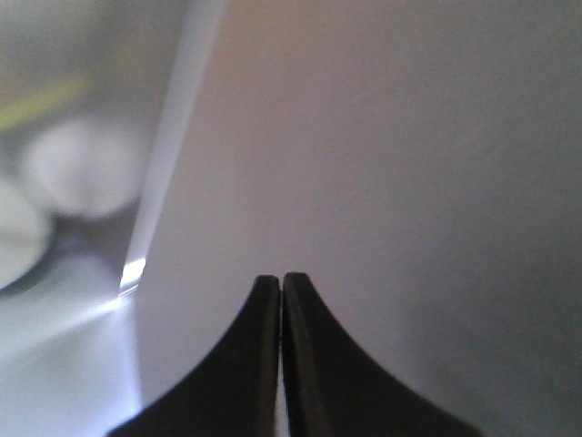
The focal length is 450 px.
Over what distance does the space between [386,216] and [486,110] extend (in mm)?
74

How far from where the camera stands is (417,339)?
0.207 metres

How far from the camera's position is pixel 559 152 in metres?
0.149

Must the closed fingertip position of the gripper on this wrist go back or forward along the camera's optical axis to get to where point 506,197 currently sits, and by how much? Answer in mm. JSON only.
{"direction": "forward", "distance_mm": 46}

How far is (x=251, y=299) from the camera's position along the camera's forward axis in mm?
102

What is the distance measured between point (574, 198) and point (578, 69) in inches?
1.67

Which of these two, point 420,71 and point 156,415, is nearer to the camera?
point 156,415

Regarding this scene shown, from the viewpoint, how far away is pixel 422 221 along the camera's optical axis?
208 mm

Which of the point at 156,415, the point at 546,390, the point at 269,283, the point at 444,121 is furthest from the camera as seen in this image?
the point at 444,121

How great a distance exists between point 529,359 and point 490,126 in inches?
3.37

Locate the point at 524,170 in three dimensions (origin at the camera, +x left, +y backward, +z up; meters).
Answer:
(-0.087, -0.161, 0.011)

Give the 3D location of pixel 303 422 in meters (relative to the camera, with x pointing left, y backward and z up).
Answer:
(-0.003, -0.065, -0.032)

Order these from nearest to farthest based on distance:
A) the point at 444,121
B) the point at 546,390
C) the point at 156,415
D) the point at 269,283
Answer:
the point at 156,415 → the point at 269,283 → the point at 546,390 → the point at 444,121

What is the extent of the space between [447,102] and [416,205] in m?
0.048

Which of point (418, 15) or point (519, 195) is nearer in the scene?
point (519, 195)

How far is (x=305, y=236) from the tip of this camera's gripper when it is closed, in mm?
200

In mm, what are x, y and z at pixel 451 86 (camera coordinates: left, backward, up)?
(-75, -196, 50)

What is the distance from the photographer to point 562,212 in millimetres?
147

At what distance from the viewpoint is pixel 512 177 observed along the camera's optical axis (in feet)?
0.541

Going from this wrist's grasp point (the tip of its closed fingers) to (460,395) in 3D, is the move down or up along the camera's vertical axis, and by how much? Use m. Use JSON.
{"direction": "down", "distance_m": 0.048}

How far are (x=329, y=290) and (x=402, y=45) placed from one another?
14.3 cm

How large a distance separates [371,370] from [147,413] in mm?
36

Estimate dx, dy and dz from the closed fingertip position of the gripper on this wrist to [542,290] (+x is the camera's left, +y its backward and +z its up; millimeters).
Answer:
(-87, -30, 1)

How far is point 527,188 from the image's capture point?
0.159 m

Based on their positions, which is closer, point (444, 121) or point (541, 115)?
point (541, 115)

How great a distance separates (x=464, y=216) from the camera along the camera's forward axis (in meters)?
0.185

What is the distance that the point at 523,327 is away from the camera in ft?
0.516
